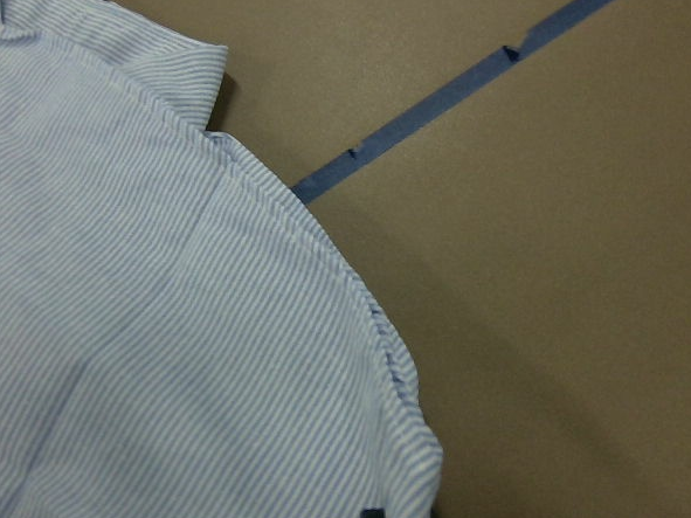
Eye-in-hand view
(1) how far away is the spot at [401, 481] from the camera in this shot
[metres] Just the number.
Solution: 0.150
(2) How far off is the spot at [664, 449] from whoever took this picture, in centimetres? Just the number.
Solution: 15.6
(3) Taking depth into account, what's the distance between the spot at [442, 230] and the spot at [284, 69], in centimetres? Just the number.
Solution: 9.9
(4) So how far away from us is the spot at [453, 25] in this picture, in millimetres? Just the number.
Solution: 214
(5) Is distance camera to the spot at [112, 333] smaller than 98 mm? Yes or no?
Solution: No.
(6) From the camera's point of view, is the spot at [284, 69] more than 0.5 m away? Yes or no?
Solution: No.
